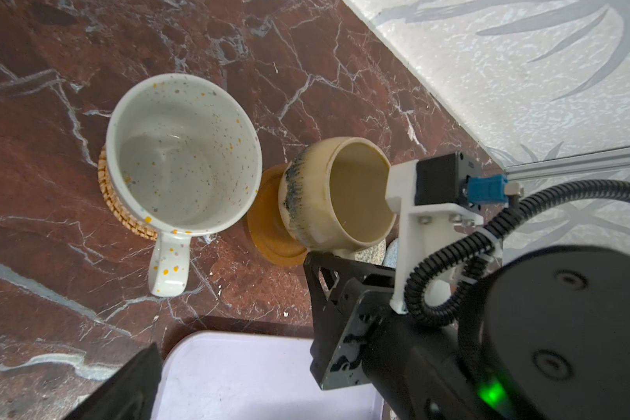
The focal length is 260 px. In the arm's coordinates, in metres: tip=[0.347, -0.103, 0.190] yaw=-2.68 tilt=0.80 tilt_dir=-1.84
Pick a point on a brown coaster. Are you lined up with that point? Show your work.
Brown coaster: pixel (268, 239)
Where the gripper would land if lowered straight down: (173, 290)
Offset right in the image ≈ 0.093 m
Offset up in the image ≈ 0.043 m
Image right, in the arm's axes = (cos(yaw), sin(yaw)) = (cos(-2.68), sin(-2.68)) = (-0.895, -0.445)
Image up, in the arm's axes = (-sin(yaw), cos(yaw)) = (0.445, -0.895)
Move = offset right × image right + offset up × image up = 0.093 × (-0.895, -0.445) + 0.043 × (0.445, -0.895) = (-0.064, -0.080) m
Target = tip + move = (0.347, -0.103) + (-0.064, -0.080) = (0.283, -0.183) m
Distance to move = √((-0.064)² + (-0.080)²) = 0.102 m
Lined up (within 0.02 m)? 0.102 ≥ 0.02, so no
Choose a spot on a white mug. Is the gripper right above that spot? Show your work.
White mug: pixel (183, 158)
Where the gripper would land if lowered straight down: (173, 290)
Offset right in the image ≈ 0.000 m
Offset up in the image ≈ 0.110 m
Image right, in the arm's axes = (cos(yaw), sin(yaw)) = (cos(-2.68), sin(-2.68)) = (-0.895, -0.445)
Image up, in the arm's axes = (-sin(yaw), cos(yaw)) = (0.445, -0.895)
Move = offset right × image right + offset up × image up = 0.000 × (-0.895, -0.445) + 0.110 × (0.445, -0.895) = (0.049, -0.098) m
Target = tip + move = (0.347, -0.103) + (0.049, -0.098) = (0.396, -0.201) m
Distance to move = √(0.049² + (-0.098)²) = 0.110 m
Lined up (within 0.02 m)? 0.110 ≥ 0.02, so no
